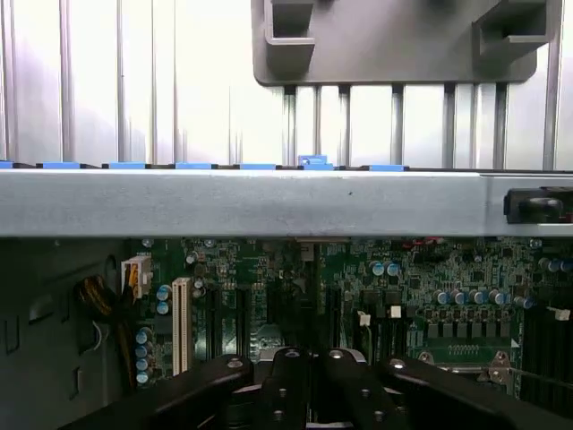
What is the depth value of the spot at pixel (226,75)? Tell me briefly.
257 mm from the camera.
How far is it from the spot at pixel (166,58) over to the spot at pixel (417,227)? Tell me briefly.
It's about 236 mm.
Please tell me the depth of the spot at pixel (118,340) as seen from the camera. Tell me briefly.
226 mm from the camera.
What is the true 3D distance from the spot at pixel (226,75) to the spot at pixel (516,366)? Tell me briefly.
299 mm or so.
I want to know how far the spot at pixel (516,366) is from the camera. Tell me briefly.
The depth is 253 mm.
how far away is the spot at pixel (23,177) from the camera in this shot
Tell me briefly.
About 86 mm.
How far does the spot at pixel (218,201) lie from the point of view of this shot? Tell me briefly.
I'd estimate 89 mm.
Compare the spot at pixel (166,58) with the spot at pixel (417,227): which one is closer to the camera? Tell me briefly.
The spot at pixel (417,227), by the look of it.
